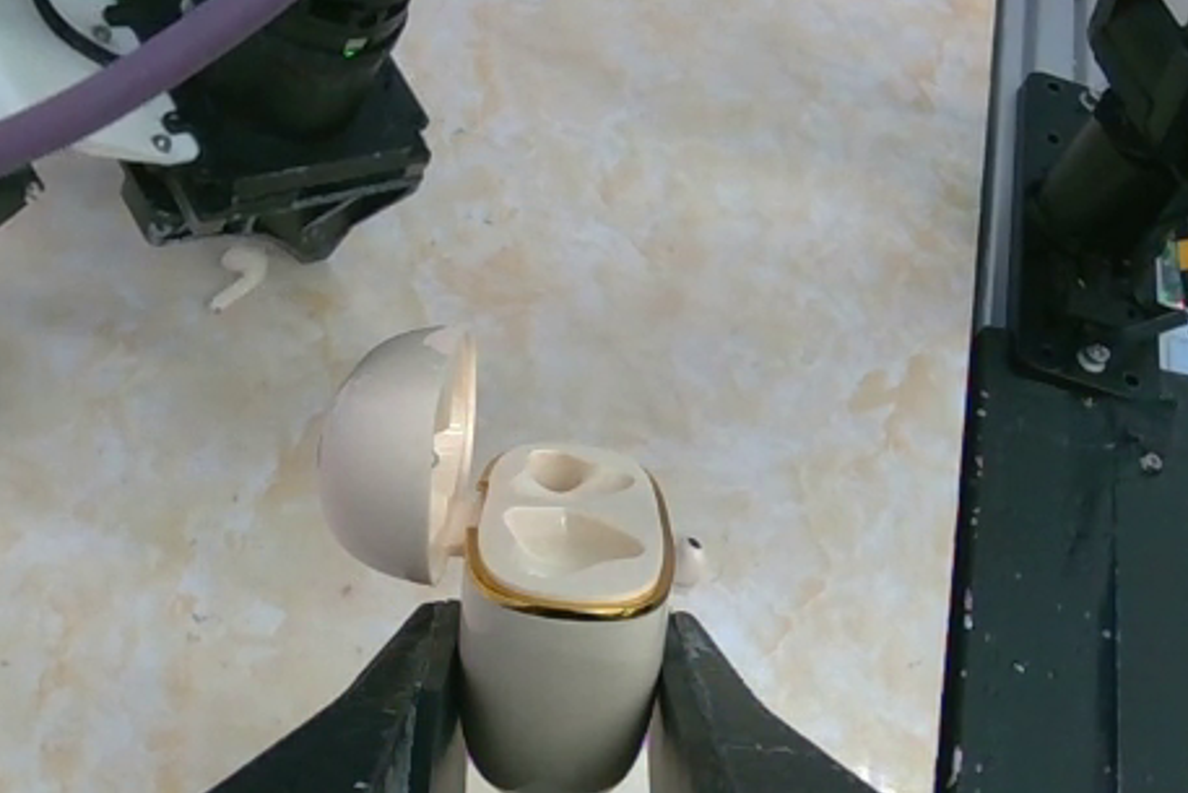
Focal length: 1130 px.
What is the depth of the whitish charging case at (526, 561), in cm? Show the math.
True size ≈ 5.0 cm
Edges: (390, 339), (638, 742)
Size in the image = √((638 - 390)² + (742 - 339)²) = 473 px
Depth = focal length · true size / size in the image = 1130 · 5.0 / 473 = 11.9 cm
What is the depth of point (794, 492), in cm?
45.0
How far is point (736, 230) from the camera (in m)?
0.509
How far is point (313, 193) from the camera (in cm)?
36.8
